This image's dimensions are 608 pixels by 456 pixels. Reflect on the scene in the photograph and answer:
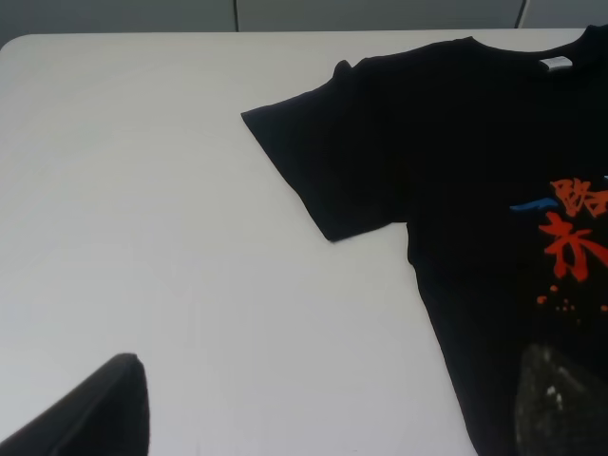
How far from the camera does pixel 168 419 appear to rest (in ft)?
1.22

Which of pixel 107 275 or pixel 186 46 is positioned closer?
pixel 107 275

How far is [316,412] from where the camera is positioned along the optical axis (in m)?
0.38

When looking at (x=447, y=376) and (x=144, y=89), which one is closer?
(x=447, y=376)

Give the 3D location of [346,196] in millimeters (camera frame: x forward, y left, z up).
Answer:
(496, -37, 25)

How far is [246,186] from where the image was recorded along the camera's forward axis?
0.50 meters

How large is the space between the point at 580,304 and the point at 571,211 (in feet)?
0.29

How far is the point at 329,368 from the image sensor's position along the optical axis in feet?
1.31

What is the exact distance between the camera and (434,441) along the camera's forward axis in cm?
37.0

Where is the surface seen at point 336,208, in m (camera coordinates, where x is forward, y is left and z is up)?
(0.489, -0.029, 0.014)

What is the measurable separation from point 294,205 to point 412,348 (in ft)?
0.51

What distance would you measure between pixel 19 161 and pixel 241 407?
0.30 meters

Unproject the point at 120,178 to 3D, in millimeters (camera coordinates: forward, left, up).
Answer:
(503, 158, 41)

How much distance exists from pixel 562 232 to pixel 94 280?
36.8 cm

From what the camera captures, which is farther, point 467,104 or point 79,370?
point 467,104

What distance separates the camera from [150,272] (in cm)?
44.2

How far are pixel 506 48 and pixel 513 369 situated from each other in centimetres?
38.4

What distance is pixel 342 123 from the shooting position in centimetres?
55.2

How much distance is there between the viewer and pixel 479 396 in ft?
1.28

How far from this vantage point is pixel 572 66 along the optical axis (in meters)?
0.57

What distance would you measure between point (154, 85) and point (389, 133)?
24.2cm
